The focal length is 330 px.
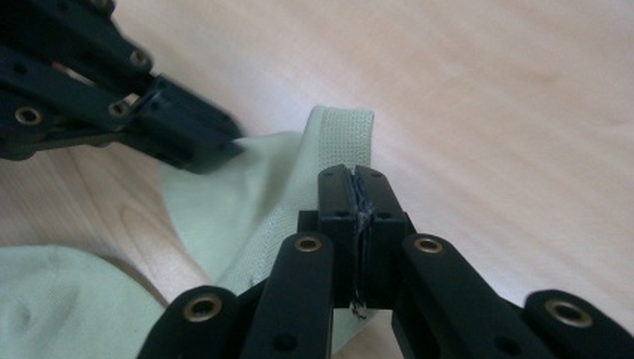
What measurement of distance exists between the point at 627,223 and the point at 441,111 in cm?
10.4

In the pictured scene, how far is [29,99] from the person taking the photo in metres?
0.081

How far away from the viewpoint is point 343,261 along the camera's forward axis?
0.080 m

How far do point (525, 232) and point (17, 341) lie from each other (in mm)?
225

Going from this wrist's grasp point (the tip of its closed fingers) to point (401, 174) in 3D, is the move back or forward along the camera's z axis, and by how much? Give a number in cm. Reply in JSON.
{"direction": "forward", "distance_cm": 5.6}

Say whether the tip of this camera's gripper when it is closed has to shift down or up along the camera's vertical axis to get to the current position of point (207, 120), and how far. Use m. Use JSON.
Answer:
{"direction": "up", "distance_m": 0.031}

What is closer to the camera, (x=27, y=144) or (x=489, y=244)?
(x=27, y=144)

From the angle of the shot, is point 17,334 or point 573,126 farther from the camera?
point 573,126

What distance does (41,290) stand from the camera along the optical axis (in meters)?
0.138

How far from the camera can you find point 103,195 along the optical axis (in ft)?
0.526

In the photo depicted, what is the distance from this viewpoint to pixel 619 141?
0.177 metres

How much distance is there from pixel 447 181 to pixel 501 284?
5.4 cm

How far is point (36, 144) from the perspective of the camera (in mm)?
85

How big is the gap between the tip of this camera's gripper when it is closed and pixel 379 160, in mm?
67

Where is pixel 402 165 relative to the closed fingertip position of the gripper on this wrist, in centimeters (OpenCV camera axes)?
(3.7, -1.6, 5.8)

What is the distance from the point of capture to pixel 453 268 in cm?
6.5

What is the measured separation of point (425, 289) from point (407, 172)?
11.4 centimetres

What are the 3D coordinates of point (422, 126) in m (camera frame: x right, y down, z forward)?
(0.060, -0.030, 0.181)

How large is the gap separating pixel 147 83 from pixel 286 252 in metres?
0.086

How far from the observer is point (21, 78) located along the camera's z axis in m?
0.079

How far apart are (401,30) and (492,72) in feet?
0.206

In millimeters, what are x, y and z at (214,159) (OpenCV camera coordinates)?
(-40, -8, 129)

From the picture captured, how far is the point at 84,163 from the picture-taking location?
0.549 feet

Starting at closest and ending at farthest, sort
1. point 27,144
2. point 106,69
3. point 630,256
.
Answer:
point 27,144 < point 106,69 < point 630,256

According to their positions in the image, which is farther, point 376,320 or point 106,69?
point 376,320

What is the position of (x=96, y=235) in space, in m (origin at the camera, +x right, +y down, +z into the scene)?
(-0.104, 0.026, 0.152)

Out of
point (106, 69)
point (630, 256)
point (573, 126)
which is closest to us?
point (106, 69)
